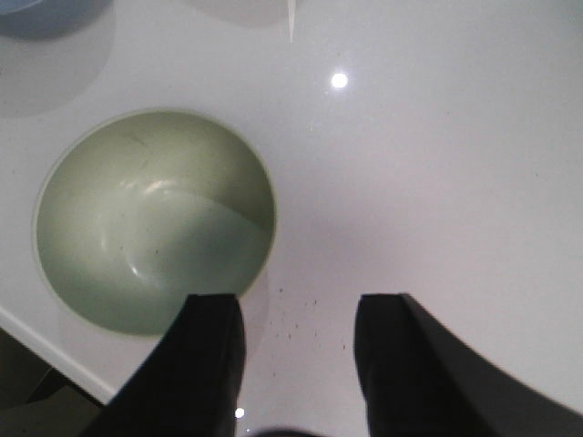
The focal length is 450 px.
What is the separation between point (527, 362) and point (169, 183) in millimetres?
255

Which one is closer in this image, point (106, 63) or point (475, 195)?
point (475, 195)

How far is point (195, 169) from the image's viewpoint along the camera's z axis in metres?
0.29

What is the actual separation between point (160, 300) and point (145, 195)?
7.0 centimetres

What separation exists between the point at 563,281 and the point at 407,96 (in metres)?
0.16

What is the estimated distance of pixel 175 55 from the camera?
339mm

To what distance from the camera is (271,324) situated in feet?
0.95

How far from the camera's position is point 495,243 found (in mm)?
303

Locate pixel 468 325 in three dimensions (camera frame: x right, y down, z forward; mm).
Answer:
(115, 75, 288)

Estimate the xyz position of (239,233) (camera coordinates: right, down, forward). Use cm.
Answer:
(-3.2, 1.6, 28.7)

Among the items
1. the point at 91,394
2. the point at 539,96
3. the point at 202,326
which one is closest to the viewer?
the point at 202,326

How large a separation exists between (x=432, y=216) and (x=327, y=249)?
0.249 ft

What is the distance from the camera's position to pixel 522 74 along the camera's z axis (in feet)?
1.10

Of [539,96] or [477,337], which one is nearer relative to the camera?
[477,337]

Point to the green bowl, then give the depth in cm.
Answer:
(156,219), 29.3 cm

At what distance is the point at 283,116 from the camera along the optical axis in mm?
327

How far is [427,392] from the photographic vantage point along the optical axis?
80mm

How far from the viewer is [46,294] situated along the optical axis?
0.965ft
